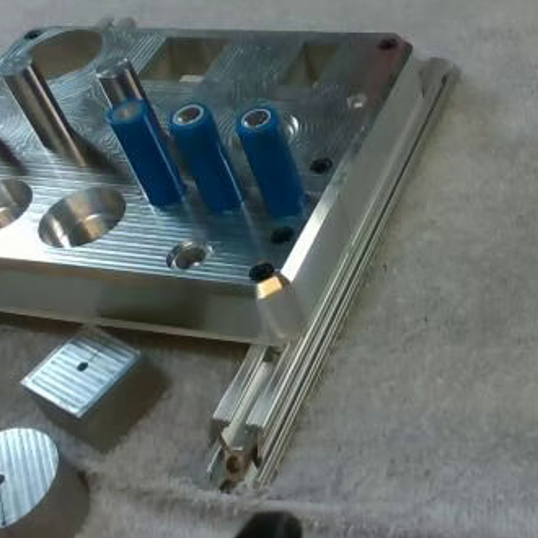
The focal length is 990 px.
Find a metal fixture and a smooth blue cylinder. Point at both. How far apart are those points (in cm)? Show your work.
Metal fixture: at (13, 499), depth ≈ 38.6 cm
Smooth blue cylinder: at (260, 126), depth ≈ 39.7 cm
Gap across the image ≈ 17.4 cm
Depth gap = 39.7 - 38.6 = 1.1 cm
Total distance = √(gap across the image² + depth gap²) = √(17.4² + 1.1²) = 17.4 cm
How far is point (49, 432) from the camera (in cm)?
44.3
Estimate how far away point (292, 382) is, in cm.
41.6
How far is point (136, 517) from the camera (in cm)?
40.3
